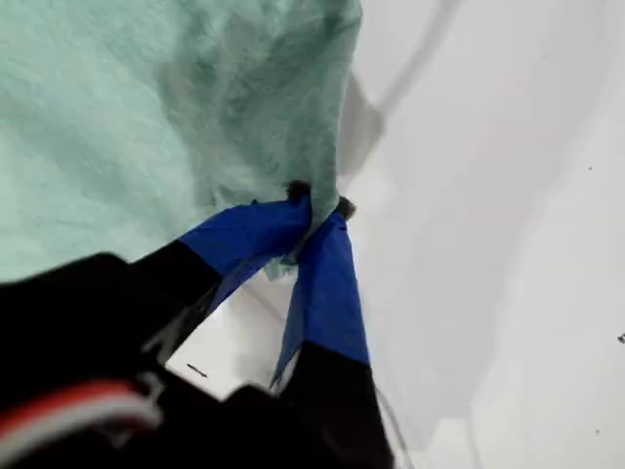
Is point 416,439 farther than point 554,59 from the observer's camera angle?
Yes

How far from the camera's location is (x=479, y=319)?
0.262 m

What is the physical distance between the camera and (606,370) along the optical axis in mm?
259

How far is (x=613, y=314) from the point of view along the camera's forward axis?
241 mm

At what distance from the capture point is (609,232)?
0.224 m

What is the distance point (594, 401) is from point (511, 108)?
0.567ft

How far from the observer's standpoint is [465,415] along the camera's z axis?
0.963 feet

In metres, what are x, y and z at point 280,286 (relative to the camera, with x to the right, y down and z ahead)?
(-0.017, 0.030, 0.280)

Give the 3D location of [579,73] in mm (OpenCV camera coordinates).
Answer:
(109, -65, 196)

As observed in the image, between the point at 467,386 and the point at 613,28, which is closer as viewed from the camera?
the point at 613,28

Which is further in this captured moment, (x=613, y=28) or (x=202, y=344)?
(x=202, y=344)

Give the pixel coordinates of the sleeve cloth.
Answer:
[293, 146]

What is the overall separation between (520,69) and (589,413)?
0.197 m

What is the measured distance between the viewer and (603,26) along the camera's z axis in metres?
0.186

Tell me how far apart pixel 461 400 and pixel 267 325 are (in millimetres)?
125

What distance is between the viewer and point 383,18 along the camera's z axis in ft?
0.662

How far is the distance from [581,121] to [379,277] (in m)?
0.120

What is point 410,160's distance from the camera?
22.8 centimetres
